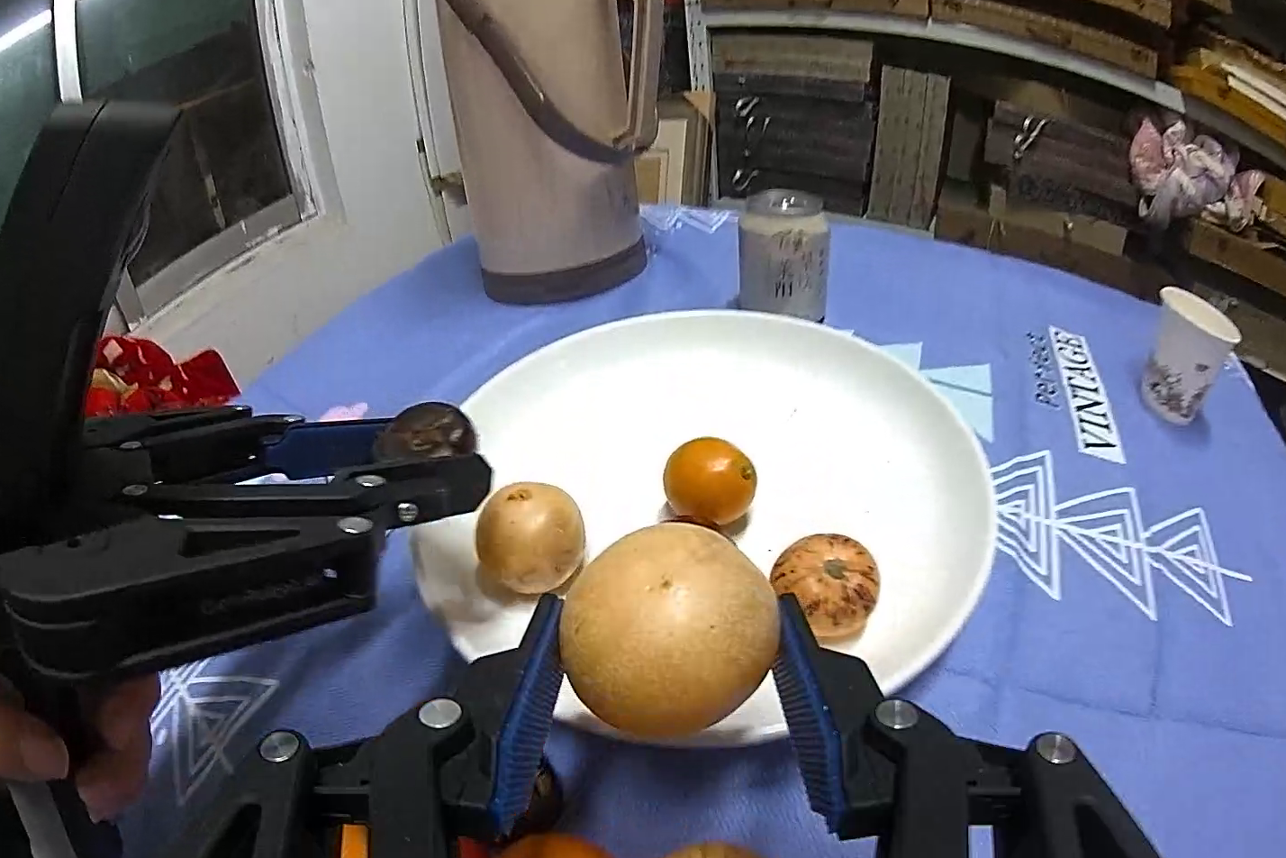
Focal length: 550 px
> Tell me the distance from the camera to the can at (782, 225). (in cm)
About 33 cm.
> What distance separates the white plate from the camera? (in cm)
Its depth is about 27 cm.
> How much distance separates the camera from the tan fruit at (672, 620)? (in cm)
Depth: 10 cm.
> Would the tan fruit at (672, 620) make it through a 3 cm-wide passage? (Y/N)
N
